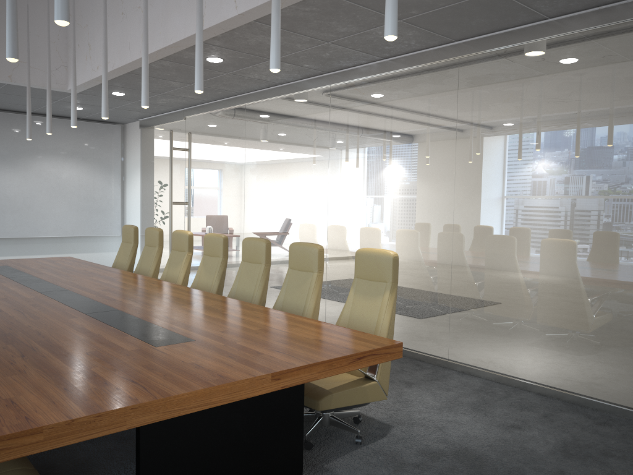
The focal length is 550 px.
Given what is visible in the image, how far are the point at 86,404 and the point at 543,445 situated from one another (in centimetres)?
331

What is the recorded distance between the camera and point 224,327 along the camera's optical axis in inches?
149

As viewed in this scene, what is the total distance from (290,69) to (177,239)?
2.62 meters

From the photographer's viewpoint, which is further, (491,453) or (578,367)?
(578,367)

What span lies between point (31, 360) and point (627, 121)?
4739 millimetres

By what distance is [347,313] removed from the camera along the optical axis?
4.59 m

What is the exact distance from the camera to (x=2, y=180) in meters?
10.8

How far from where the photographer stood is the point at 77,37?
8286mm

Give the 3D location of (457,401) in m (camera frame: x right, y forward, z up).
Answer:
(1.29, 4.99, -1.49)

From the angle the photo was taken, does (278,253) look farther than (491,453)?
Yes

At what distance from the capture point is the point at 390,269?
14.3 ft

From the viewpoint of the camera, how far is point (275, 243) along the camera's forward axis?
8288 mm

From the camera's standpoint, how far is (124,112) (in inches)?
429

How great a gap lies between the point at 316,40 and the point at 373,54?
81cm

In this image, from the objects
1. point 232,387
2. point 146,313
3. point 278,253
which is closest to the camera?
point 232,387

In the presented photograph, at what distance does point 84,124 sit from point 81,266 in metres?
5.75

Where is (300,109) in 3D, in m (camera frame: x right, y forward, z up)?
(-0.23, 7.78, 1.82)

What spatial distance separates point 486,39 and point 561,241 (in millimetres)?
2153

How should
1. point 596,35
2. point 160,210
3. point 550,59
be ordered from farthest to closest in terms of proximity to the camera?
point 160,210
point 550,59
point 596,35

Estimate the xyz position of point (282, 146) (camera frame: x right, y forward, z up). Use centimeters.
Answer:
(-51, 811, 134)

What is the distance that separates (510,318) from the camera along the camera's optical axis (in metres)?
5.43

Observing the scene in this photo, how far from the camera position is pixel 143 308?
4.41 m

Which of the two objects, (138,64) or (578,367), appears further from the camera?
(138,64)
